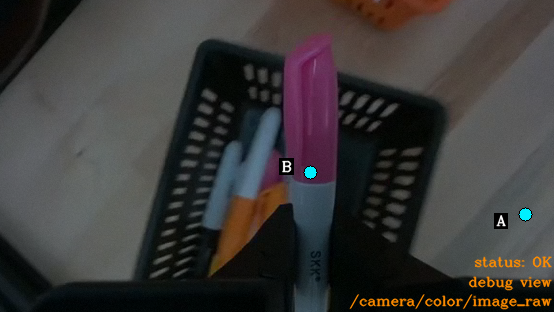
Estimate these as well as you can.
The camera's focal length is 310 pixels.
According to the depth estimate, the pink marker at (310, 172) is 8.1 centimetres from the camera.
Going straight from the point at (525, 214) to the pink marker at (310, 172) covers 17.3 centimetres.
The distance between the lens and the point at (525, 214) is 17.9 centimetres.
